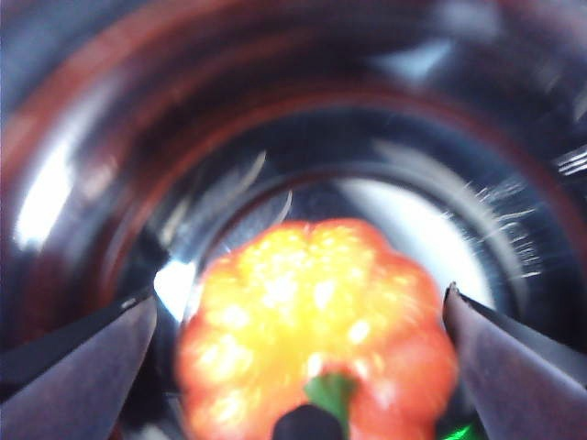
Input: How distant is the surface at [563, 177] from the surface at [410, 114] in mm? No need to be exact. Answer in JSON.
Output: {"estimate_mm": 61}
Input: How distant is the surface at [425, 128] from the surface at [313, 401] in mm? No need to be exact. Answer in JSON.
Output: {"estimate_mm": 119}
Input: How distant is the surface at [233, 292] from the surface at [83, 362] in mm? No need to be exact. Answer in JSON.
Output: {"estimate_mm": 36}
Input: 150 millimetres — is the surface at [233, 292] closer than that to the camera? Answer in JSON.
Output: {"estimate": true}
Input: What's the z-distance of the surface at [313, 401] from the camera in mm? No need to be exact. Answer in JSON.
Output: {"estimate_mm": 93}
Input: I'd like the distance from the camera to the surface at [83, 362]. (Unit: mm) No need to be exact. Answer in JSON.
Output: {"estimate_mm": 80}
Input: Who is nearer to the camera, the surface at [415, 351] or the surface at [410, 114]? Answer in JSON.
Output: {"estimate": "surface at [415, 351]"}
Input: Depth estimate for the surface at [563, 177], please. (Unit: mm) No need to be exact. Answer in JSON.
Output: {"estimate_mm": 153}
